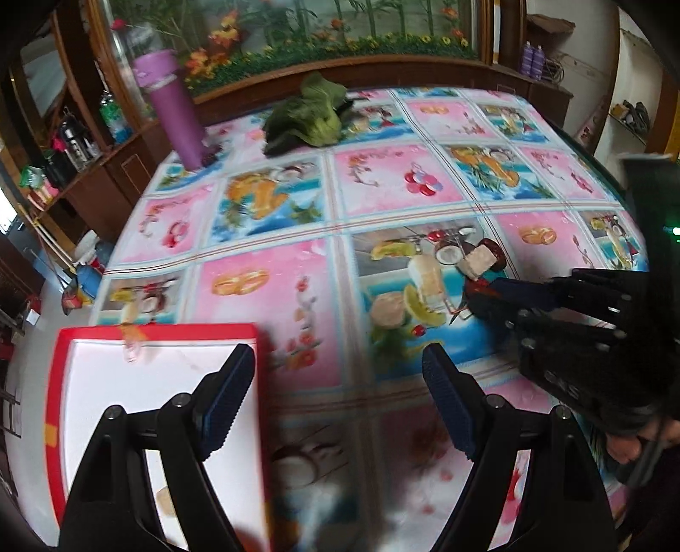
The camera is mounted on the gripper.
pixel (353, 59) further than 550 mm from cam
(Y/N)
Y
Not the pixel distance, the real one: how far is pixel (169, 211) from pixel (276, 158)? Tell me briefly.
About 167 mm.
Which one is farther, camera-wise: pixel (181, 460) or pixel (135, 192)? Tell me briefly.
Pixel (135, 192) is further away.
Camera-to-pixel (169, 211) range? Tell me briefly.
Depth: 298 mm.
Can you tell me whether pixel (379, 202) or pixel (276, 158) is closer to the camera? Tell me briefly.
Pixel (379, 202) is nearer the lens.
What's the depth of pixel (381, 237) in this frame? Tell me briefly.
220 mm or so.
